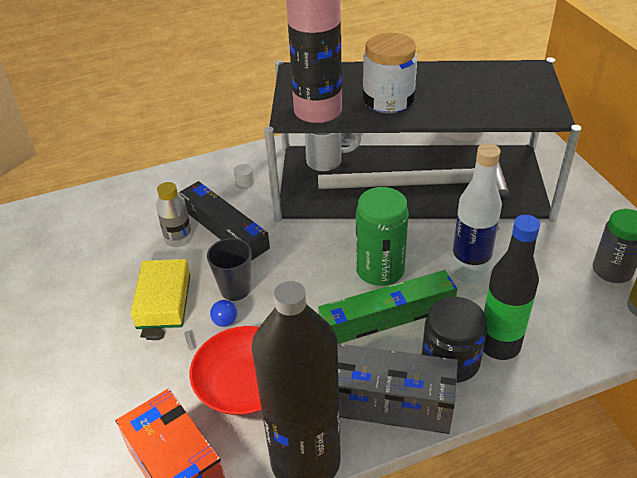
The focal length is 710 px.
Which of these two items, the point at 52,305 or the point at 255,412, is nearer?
the point at 255,412

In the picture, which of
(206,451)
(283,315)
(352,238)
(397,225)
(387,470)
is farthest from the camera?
(352,238)

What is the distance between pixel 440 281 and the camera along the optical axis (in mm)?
1031

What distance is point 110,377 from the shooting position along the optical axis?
0.987m

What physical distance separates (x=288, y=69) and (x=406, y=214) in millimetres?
359

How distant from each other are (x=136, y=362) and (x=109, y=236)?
277 mm

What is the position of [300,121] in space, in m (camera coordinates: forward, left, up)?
(1.094, 0.028, 0.180)

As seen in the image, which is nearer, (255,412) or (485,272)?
(255,412)

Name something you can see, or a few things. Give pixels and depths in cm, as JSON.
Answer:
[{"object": "plug", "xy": [153, 333], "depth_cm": 102.9}, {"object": "box", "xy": [396, 388], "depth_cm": 87.3}, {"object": "jar", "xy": [389, 72], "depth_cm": 104.5}, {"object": "bowl", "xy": [227, 372], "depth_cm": 98.1}]

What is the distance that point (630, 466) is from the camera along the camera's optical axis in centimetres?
157.6

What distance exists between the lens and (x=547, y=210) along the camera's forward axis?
3.906 ft

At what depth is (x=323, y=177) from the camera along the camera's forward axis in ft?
4.051

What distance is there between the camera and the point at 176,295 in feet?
3.427

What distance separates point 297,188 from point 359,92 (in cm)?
20.9

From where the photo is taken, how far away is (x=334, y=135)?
4.076 feet

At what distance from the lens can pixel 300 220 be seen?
47.48 inches

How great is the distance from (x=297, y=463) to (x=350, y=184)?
55.7 cm

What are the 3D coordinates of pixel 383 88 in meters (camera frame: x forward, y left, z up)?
(1.066, -0.097, 0.226)
